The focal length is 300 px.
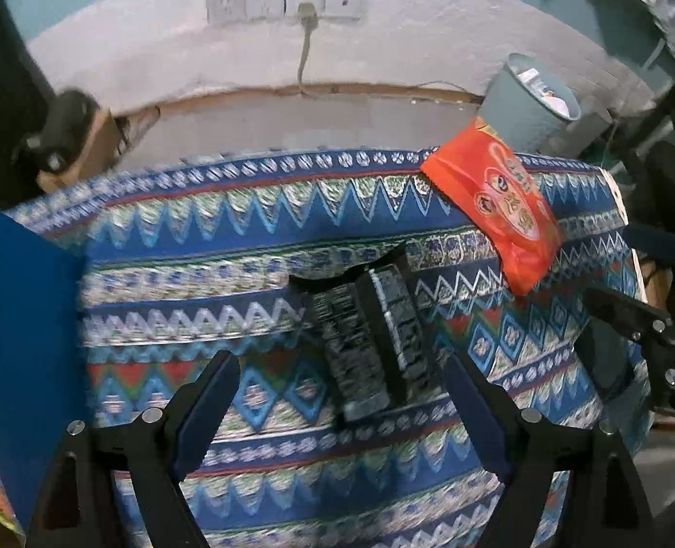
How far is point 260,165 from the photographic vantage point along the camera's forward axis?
0.691ft

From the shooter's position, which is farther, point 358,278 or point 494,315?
point 494,315

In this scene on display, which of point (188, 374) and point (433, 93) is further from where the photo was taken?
point (433, 93)

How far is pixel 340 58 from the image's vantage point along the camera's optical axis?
0.614m

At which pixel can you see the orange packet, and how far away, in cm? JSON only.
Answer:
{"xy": [494, 201], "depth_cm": 20.5}

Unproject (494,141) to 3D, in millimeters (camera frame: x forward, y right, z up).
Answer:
(214, 135, 114)

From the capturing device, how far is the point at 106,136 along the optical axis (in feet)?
1.838

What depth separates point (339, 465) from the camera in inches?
7.22

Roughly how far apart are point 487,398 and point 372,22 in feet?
2.481

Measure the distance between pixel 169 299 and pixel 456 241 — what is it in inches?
8.89

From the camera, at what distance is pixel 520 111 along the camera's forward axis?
1.741 feet

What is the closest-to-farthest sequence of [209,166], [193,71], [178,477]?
1. [178,477]
2. [209,166]
3. [193,71]

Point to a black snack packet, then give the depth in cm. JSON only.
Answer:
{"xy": [367, 328], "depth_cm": 18.1}

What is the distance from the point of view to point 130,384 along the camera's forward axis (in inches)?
6.33

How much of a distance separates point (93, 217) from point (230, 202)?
0.127 m

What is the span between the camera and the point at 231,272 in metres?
0.202

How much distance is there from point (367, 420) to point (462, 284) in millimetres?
131

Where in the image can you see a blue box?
[25, 333]

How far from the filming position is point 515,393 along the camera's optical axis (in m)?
0.214

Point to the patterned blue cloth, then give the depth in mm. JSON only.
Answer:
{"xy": [245, 246], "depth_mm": 207}

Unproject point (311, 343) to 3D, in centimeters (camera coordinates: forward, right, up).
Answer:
(20.4, -1.8, -4.8)
